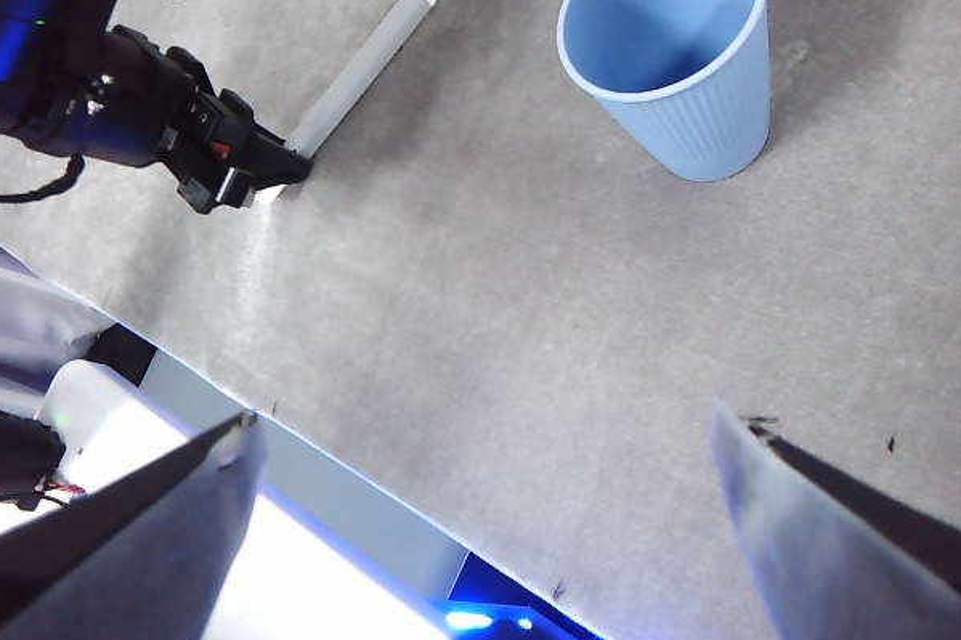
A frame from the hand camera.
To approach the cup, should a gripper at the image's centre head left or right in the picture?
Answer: Right
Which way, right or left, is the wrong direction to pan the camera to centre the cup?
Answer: Left
